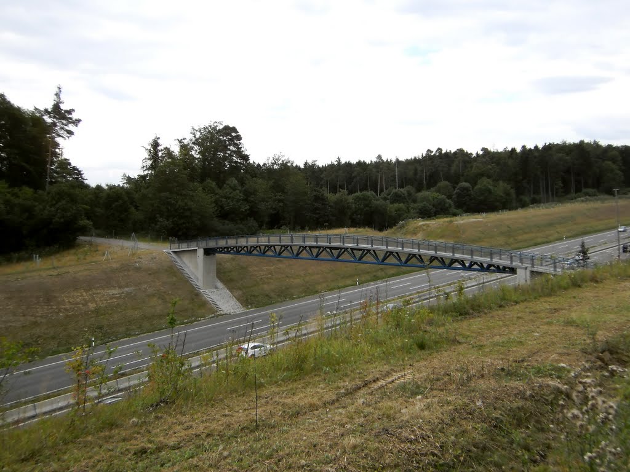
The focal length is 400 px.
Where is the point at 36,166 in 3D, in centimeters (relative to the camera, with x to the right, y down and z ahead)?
(-3482, -873, 5044)

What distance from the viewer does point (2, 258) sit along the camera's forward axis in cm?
3916

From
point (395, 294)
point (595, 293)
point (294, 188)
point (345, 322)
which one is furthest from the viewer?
point (294, 188)

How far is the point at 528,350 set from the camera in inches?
248

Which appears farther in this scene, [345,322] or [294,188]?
[294,188]

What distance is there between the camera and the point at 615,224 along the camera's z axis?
60.2 m

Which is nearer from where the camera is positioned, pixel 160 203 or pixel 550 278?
pixel 550 278

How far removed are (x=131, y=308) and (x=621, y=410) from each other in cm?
3336

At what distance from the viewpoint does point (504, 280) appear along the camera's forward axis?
79.3ft

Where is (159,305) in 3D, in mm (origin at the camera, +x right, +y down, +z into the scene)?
(-12871, 5785, 33406)

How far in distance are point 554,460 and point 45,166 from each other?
6114 cm

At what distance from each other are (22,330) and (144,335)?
746cm

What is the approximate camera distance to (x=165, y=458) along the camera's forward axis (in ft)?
13.5

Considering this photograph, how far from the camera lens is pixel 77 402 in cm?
523

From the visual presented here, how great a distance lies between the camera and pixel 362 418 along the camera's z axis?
14.8 ft

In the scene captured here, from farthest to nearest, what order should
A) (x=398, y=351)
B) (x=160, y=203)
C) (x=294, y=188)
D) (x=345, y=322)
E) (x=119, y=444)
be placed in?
(x=294, y=188), (x=160, y=203), (x=345, y=322), (x=398, y=351), (x=119, y=444)

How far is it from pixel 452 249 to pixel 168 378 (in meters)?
23.3

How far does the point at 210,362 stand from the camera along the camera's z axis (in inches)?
269

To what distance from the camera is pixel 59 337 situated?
88.6ft

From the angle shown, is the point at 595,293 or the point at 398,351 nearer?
the point at 398,351

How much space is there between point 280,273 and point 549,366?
123 feet

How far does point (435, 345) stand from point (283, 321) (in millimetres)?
22983

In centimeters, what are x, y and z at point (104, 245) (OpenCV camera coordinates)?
(-2407, 109, 4619)
